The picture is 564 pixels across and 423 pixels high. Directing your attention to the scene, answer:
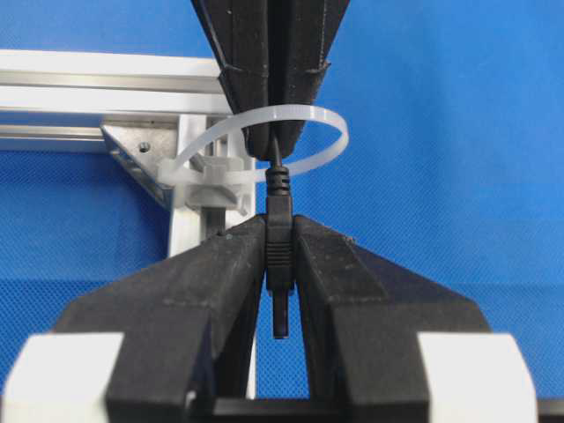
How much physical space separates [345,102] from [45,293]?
0.496 feet

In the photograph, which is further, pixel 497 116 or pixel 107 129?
pixel 497 116

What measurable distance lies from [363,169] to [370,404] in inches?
7.37

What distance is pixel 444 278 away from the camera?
221 mm

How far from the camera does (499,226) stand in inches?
9.24

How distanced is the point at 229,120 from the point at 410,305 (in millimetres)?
96

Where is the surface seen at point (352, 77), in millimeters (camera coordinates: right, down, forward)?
(38, -62, 266)

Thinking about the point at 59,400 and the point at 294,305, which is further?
the point at 294,305

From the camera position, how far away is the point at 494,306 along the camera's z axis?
217 millimetres

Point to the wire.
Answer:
[278,238]

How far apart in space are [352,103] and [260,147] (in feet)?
0.346

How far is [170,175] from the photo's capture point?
0.186 m

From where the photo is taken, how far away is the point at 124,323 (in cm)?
7.2

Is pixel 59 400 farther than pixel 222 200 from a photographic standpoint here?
No

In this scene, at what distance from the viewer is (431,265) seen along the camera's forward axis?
223mm

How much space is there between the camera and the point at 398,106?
260mm

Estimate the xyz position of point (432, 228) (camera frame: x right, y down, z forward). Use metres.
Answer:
(0.066, 0.009, 0.231)

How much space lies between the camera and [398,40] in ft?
0.921
